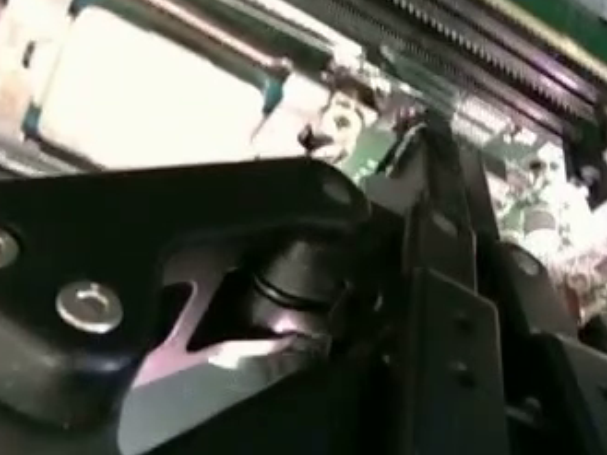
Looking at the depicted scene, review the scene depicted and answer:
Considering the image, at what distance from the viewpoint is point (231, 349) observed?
0.360 feet

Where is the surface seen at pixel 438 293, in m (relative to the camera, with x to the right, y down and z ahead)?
(0.018, 0.009, 0.096)

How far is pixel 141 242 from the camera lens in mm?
89

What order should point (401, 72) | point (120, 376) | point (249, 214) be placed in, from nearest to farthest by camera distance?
1. point (120, 376)
2. point (249, 214)
3. point (401, 72)

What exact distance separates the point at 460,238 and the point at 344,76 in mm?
48

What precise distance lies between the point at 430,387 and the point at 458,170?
0.234 ft

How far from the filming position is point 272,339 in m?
0.112

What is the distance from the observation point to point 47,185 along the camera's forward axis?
9.0 cm

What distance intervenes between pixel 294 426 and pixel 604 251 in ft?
0.434

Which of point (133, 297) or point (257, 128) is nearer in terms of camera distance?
point (133, 297)

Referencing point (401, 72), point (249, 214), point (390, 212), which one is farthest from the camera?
point (401, 72)

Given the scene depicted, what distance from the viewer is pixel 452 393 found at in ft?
0.261

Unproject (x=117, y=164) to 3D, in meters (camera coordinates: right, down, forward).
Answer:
(-0.042, -0.014, 0.173)

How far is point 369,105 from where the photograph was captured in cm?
15.2

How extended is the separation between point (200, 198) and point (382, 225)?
34 millimetres

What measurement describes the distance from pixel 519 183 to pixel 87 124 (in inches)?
3.85

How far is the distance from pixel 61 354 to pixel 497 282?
70 mm

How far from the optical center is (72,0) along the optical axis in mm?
141

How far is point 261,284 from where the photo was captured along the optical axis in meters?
0.113

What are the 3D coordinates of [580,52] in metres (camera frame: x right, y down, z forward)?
(0.039, -0.025, 0.098)

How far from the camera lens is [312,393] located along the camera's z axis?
0.082 metres

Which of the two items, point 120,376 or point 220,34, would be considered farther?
point 220,34

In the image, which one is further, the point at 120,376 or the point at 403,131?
the point at 403,131
